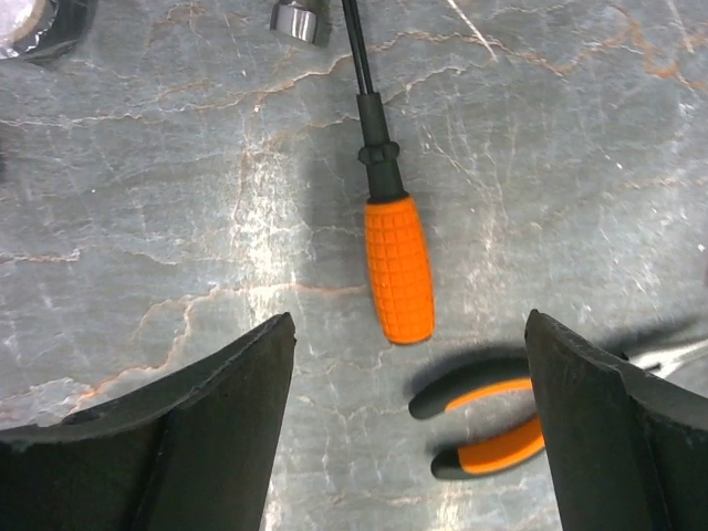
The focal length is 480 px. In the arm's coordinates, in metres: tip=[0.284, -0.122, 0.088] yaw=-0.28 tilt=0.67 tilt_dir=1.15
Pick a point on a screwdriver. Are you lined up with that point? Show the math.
Screwdriver: pixel (397, 254)
Where the gripper would land, going straight down: (397, 285)
Gap right in the image ≈ 0.000 m
Gap up in the image ≈ 0.014 m
Image right, in the arm's axes = (cos(yaw), sin(yaw)) = (cos(-0.28), sin(-0.28)) = (0.961, -0.276)
Image up, in the arm's axes = (-sin(yaw), cos(yaw)) = (0.276, 0.961)
Move = gap right × image right + gap up × image up = 0.000 × (0.961, -0.276) + 0.014 × (0.276, 0.961) = (0.004, 0.013) m
Target = tip + move = (0.284, -0.122) + (0.004, 0.013) = (0.288, -0.109) m
Length of the move = √(0.004² + 0.013²) = 0.014 m
Lined up (within 0.02 m)? 0.014 < 0.02, so yes
